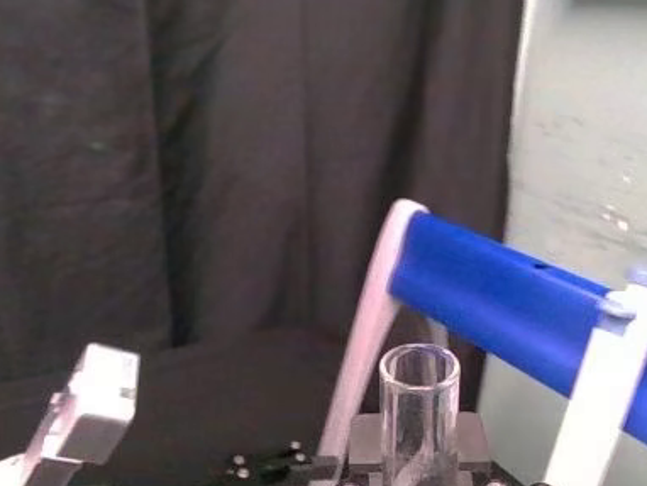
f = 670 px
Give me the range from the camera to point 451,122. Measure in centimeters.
Maybe 91.2 centimeters.
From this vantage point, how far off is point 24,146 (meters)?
0.701 meters from the camera.
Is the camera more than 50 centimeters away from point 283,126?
yes
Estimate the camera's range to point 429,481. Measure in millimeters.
Its depth is about 136 millimeters.
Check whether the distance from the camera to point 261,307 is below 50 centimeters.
no
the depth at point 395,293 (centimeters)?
Its depth is about 53.2 centimeters.
